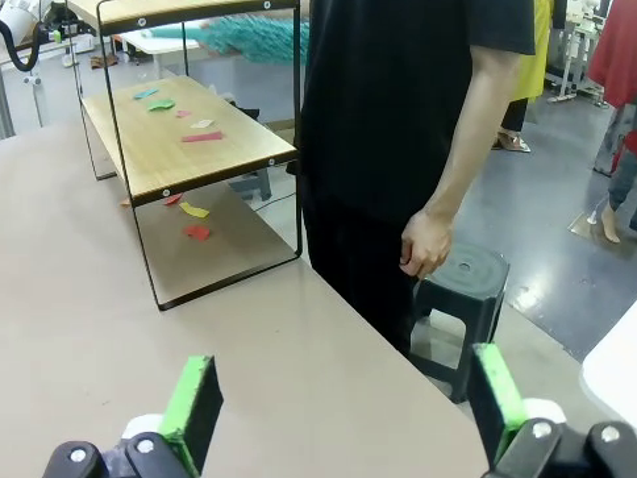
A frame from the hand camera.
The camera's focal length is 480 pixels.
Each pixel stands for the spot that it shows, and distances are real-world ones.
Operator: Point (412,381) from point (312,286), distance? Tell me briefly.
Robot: 0.185 m
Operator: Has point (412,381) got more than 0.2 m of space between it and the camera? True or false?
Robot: true
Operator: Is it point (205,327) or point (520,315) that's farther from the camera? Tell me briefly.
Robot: Probably point (520,315).
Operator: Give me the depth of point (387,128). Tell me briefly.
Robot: 0.671 m, roughly.
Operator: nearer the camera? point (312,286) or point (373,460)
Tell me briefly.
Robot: It looks like point (373,460) is nearer.
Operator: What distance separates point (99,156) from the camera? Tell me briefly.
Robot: Point (99,156) sits about 0.909 m away.
